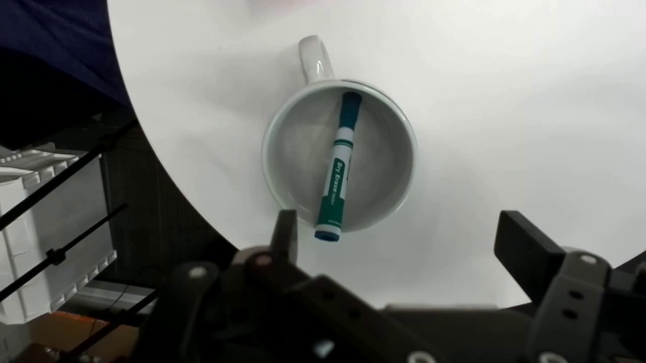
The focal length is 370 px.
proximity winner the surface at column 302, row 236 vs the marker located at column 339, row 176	marker located at column 339, row 176
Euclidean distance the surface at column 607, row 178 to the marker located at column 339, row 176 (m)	0.263
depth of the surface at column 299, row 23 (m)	0.342
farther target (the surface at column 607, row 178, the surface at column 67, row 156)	surface at column 67, row 156
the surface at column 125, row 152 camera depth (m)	1.250
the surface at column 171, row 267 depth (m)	1.368
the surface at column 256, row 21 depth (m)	0.346
